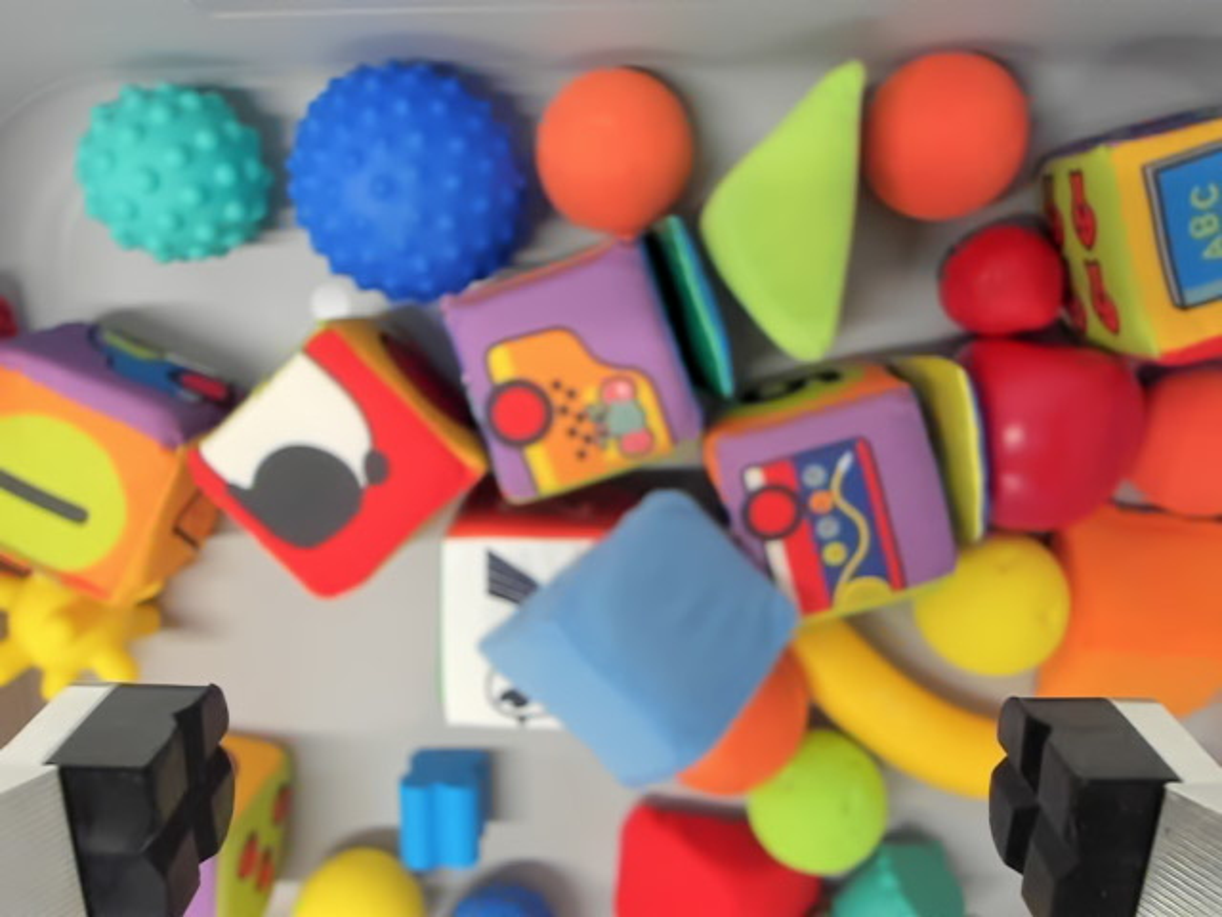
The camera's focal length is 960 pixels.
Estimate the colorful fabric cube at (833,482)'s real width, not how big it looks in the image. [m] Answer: 0.078
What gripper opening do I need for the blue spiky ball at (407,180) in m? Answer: 0.081
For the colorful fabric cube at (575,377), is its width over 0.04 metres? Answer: Yep
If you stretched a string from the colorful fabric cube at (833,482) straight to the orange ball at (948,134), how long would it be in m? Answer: 0.135
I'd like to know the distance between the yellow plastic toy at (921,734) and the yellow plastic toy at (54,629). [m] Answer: 0.368
